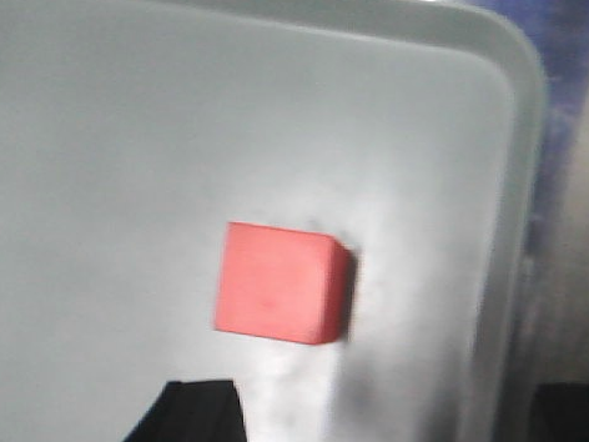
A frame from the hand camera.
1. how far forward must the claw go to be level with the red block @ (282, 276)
8.4cm
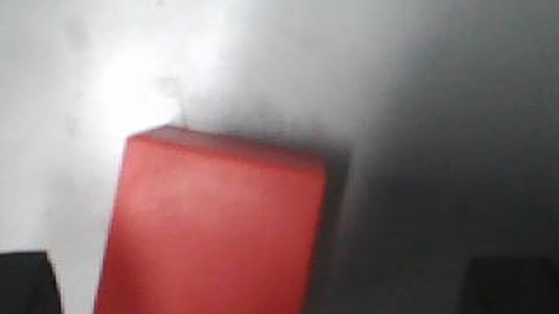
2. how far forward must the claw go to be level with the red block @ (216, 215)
3.0cm
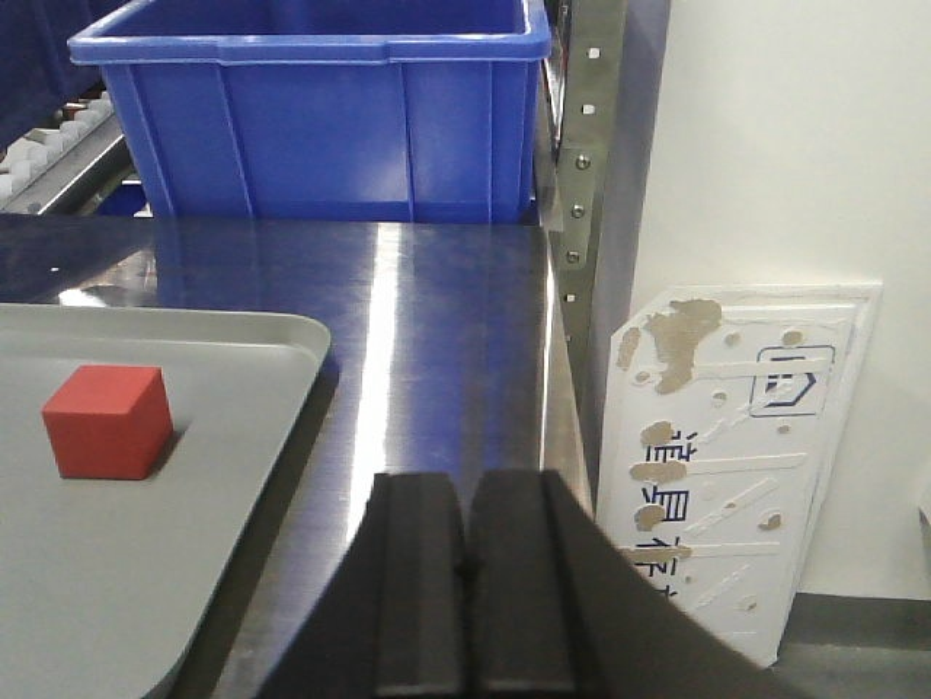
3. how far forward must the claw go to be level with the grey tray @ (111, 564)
12.9cm
